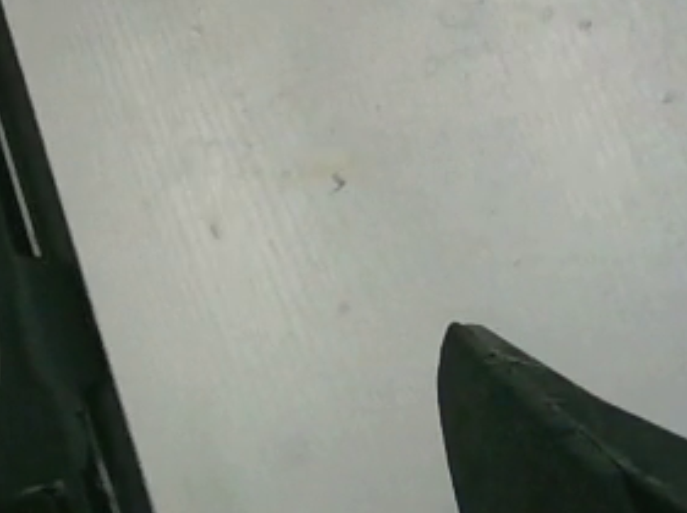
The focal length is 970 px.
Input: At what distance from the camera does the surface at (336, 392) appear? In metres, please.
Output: Around 0.350 m.
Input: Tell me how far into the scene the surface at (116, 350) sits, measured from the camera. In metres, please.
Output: The depth is 0.366 m.
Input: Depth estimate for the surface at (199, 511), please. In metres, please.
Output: Close to 0.356 m.
